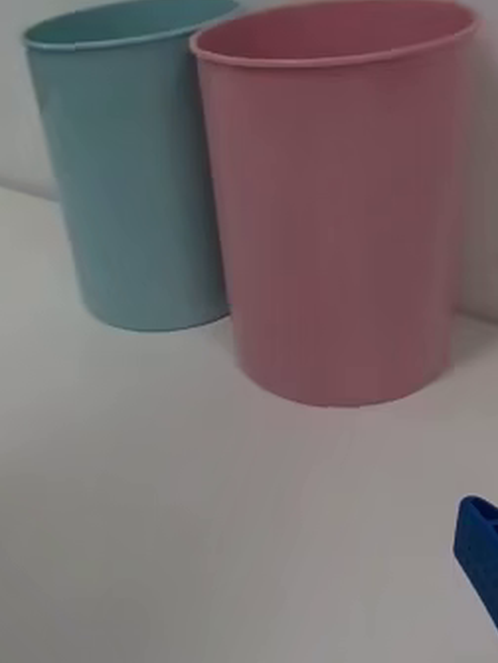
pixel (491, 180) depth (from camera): 54 cm.
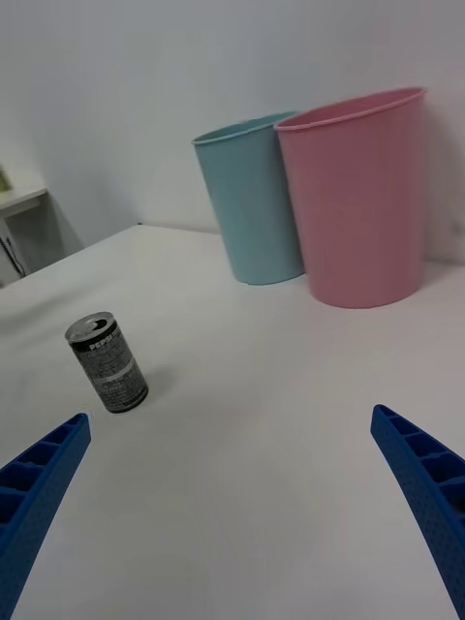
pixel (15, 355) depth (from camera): 61 cm.
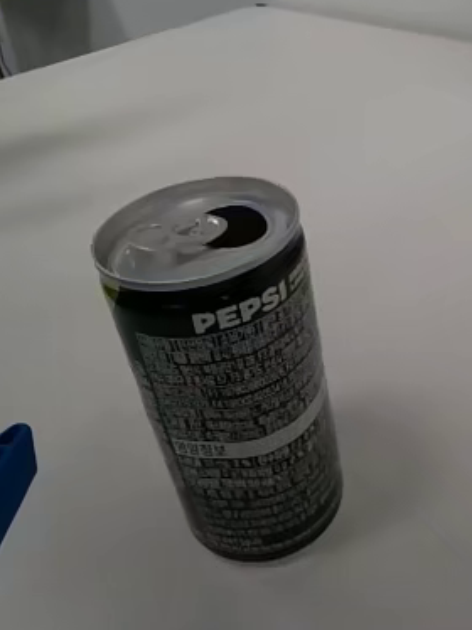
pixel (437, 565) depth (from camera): 19 cm.
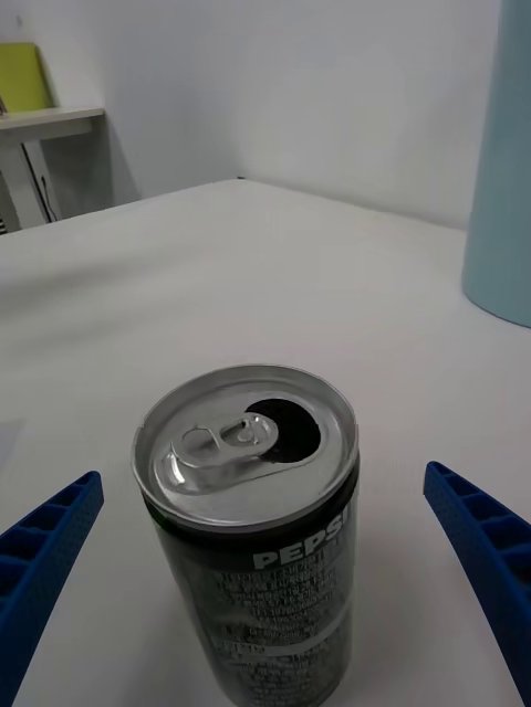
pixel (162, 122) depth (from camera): 104 cm.
